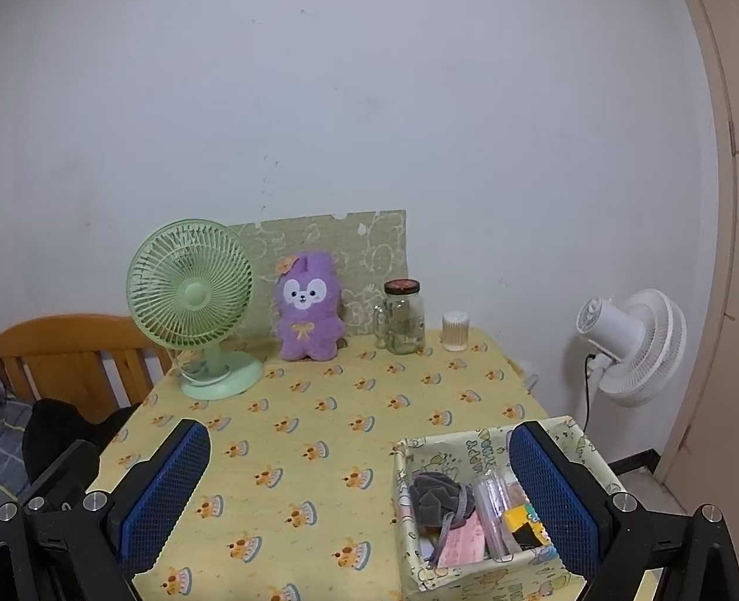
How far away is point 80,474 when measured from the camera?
9.7 centimetres

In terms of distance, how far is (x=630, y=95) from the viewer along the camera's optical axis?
2.199 feet

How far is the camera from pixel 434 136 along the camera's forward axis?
0.714m

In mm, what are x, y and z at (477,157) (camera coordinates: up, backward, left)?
(316, -729, -238)

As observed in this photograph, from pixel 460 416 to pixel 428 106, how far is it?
614mm

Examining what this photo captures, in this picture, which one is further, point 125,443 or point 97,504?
point 125,443

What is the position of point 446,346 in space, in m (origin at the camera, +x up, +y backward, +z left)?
(-0.094, -0.743, -0.161)

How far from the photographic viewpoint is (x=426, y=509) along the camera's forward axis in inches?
10.33

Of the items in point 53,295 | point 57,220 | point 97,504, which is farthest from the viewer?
point 53,295

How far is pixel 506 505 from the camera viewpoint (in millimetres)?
268

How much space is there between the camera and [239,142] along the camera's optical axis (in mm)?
697

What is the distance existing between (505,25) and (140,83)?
868 millimetres

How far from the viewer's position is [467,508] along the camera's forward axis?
0.273 m

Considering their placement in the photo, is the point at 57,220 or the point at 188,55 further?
the point at 57,220

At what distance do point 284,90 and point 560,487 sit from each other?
807 mm

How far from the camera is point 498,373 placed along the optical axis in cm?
62.4

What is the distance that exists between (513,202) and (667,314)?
0.439 meters

